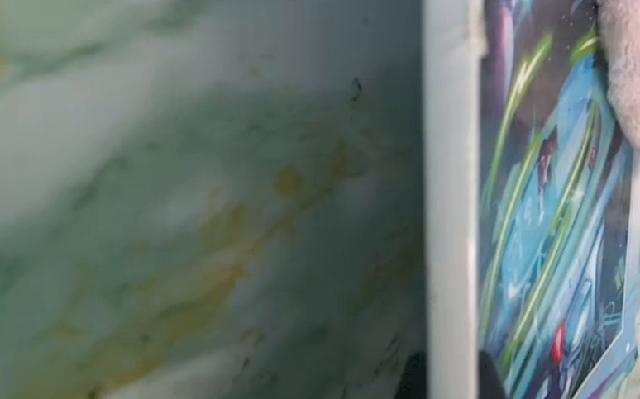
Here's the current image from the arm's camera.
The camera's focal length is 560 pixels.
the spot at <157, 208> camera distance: 7 cm.
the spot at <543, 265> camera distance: 14 cm.
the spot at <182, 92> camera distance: 7 cm.
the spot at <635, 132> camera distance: 16 cm.
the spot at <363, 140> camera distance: 9 cm.
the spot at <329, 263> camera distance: 10 cm.
